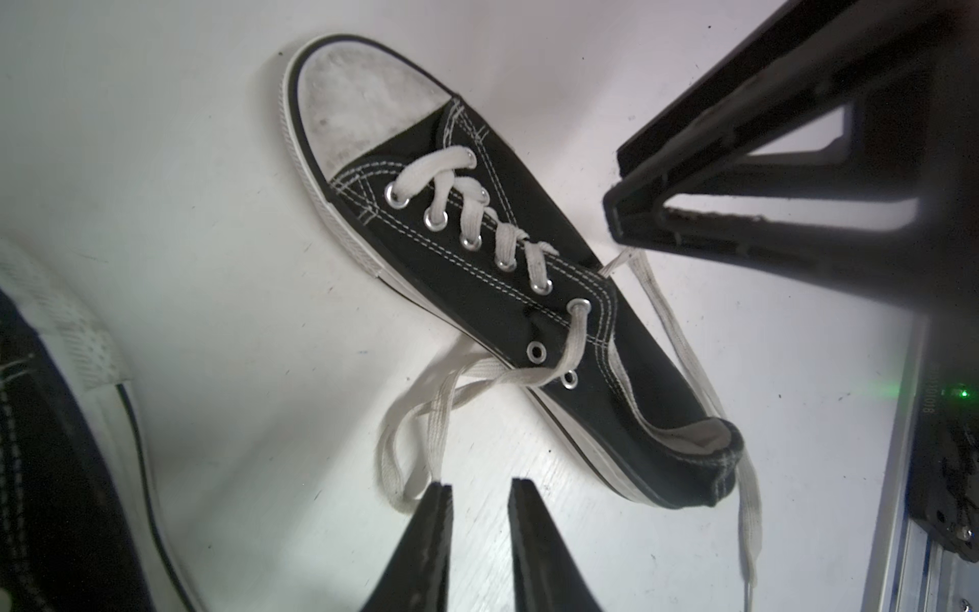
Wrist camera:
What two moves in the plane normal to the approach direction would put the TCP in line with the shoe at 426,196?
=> Left by 2.3 cm, up by 6.1 cm
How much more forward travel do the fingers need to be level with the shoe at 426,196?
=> Approximately 7.8 cm
